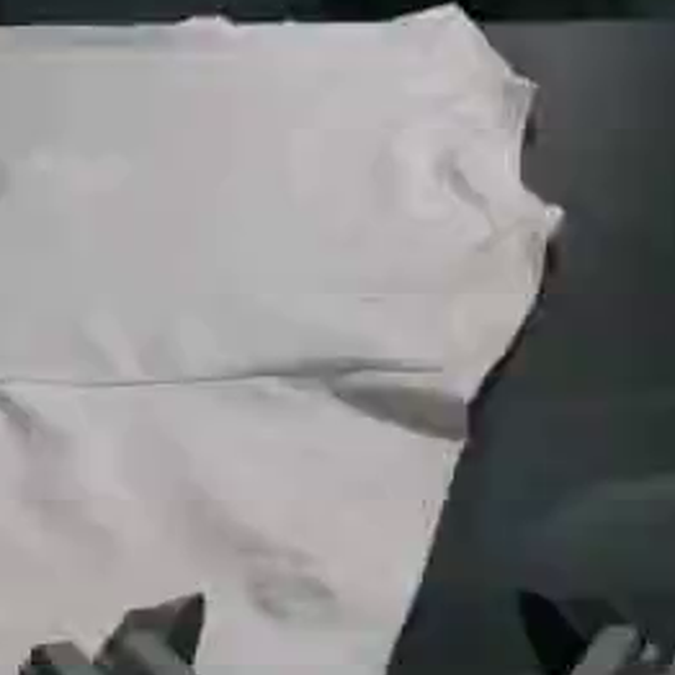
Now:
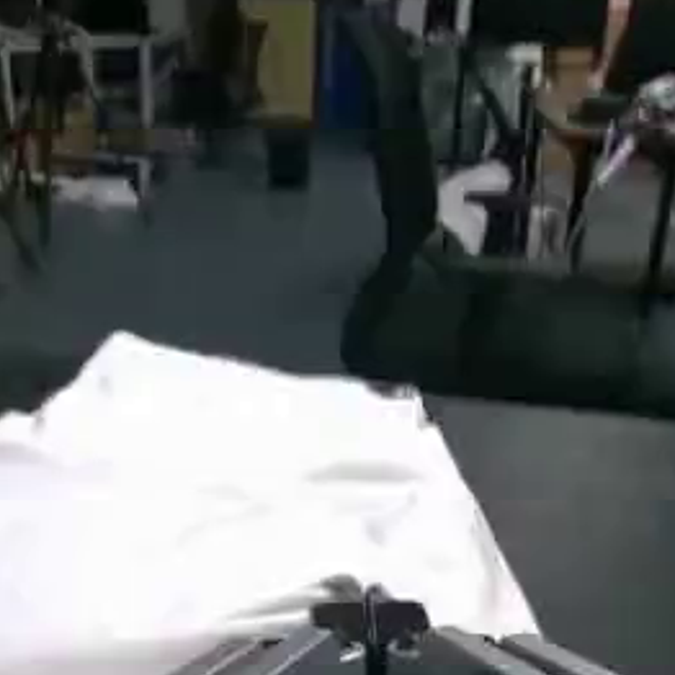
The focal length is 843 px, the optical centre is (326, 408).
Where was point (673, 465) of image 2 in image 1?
[577, 46]
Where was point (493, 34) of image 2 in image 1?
out of view
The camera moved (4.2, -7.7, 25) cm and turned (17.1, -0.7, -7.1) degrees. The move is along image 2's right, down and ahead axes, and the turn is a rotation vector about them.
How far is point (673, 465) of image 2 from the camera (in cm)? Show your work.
Same point in image 1: (577, 46)
Lens distortion: small
With the camera's turn undone = (577, 46) rotated by (-17.1, 0.7, 7.1) degrees = (595, 347)
Disparity in y = 347 - 465 = -118 px
Pixels from centre = 347 - 408 = -61 px
Depth = (focal length * move down - pixels from centre * move ahead) / disparity = (843 * (-7.7) - (-61) * 25) / (-118) = (-6491.1 - (-1525)) / (-118) = -4966.1 / (-118) = 42.1 cm
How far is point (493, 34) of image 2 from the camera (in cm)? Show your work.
Same point in image 1: out of view, so can't triangulate
Depth by eye ~ 208.7 cm
